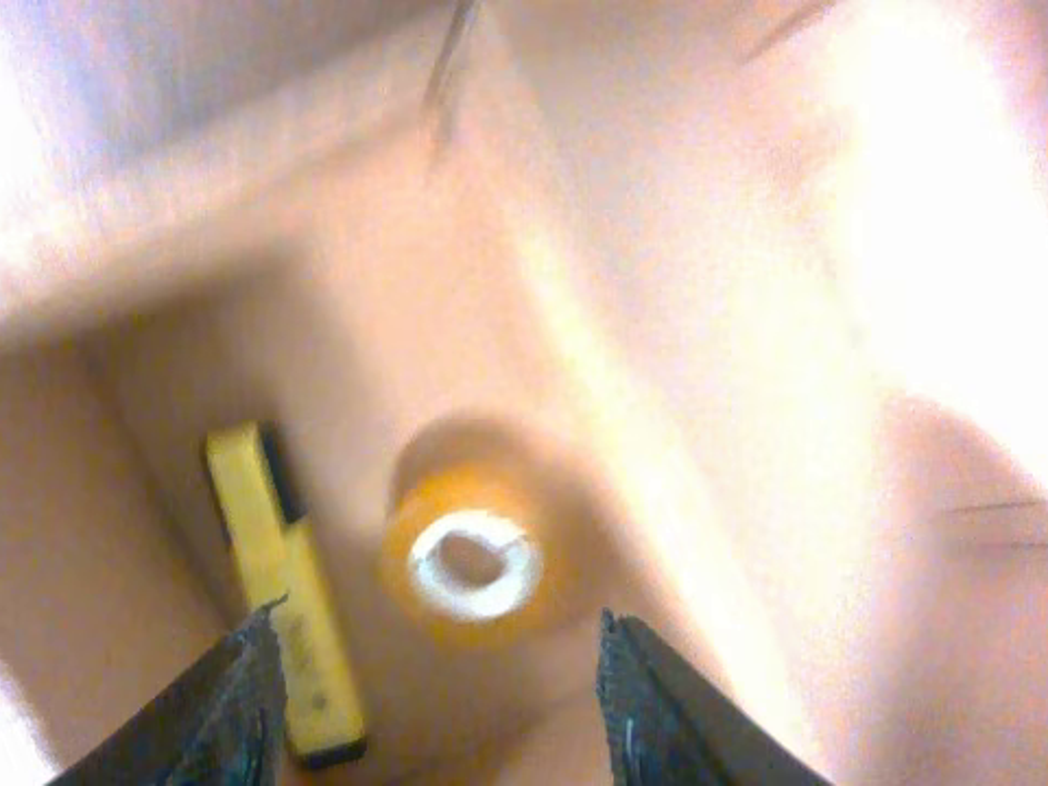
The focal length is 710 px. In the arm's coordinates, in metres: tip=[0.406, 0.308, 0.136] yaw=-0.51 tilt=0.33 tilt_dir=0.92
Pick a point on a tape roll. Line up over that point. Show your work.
Tape roll: pixel (474, 505)
Going straight down, the gripper lands at: (427, 447)
Gap right in the picture ≈ 0.015 m
Gap up in the picture ≈ -0.017 m
Picture right, in the arm's axes = (cos(yaw), sin(yaw)) = (cos(-0.51), sin(-0.51)) = (0.873, -0.488)
Picture up, in the arm's axes = (-sin(yaw), cos(yaw)) = (0.488, 0.873)
Move = gap right * picture right + gap up * picture up = 0.015 * (0.873, -0.488) + (-0.017) * (0.488, 0.873) = (0.005, -0.022) m
Target = tip + move = (0.406, 0.308) + (0.005, -0.022) = (0.411, 0.286) m
Distance to move = sqrt(0.005^2 + (-0.022)^2) = 0.023 m
Lined up before the move (within 0.02 m)? 0.023 >= 0.02, so no
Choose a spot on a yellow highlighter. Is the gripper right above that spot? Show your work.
Yellow highlighter: pixel (260, 505)
Going straight down, the gripper lands at: (427, 447)
Gap right in the picture ≈ -0.056 m
Gap up in the picture ≈ -0.017 m
Picture right, in the arm's axes = (cos(yaw), sin(yaw)) = (cos(-0.51), sin(-0.51)) = (0.873, -0.488)
Picture up, in the arm's axes = (-sin(yaw), cos(yaw)) = (0.488, 0.873)
Move = gap right * picture right + gap up * picture up = -0.056 * (0.873, -0.488) + (-0.017) * (0.488, 0.873) = (-0.057, 0.012) m
Target = tip + move = (0.406, 0.308) + (-0.057, 0.012) = (0.349, 0.320) m
Distance to move = sqrt((-0.057)^2 + 0.012^2) = 0.058 m
Lined up (within 0.02 m)? 0.058 >= 0.02, so no
